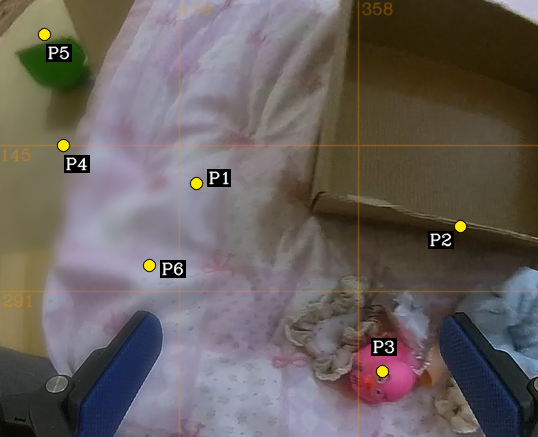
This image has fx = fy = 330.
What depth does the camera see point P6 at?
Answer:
240 mm or so.
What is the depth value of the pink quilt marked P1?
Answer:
That's 260 mm.
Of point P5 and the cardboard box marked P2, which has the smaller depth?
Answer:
The nearer one is the cardboard box marked P2.
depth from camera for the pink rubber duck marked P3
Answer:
Looks like 180 mm.
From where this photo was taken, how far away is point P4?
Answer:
About 897 mm.
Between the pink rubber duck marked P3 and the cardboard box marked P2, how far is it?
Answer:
101 mm or so.
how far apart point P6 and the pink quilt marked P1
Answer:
My estimate is 73 mm.
